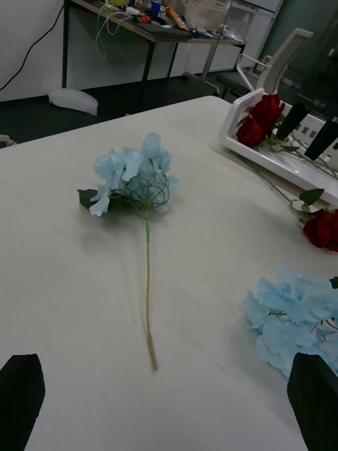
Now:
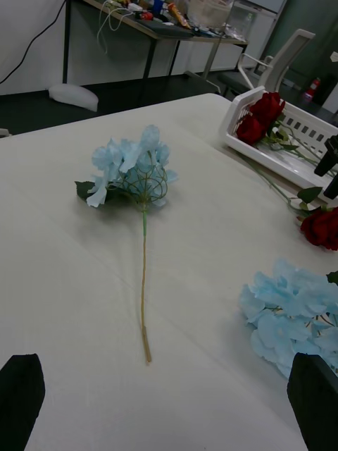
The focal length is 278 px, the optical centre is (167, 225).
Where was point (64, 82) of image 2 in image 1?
[63, 86]
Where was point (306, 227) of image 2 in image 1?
[309, 229]
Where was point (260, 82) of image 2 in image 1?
[259, 82]
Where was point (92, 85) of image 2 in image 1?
[91, 89]
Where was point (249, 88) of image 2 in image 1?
[248, 88]
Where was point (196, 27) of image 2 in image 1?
[194, 29]
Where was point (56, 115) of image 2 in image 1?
[56, 120]
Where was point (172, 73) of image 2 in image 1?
[171, 75]
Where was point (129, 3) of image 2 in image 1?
[127, 7]
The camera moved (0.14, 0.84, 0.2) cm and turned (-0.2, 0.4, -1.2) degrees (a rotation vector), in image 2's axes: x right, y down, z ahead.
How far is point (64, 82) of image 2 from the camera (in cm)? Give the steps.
Match in image 1: (63, 86)
Lens distortion: small
Without the rotation = (63, 86) rotated by (0.2, -0.4, 1.2) degrees = (64, 82)
Disparity in x = 64 - 64 = 0 px, too small to triangulate
Depth by eye: about 225.4 cm
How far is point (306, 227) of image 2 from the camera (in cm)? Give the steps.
Match in image 1: (309, 229)
Lens distortion: small
Without the rotation = (309, 229) rotated by (0.2, -0.4, 1.2) degrees = (306, 231)
Disparity in y = 231 - 227 = 4 px, too small to triangulate
Depth by eye: about 53.1 cm
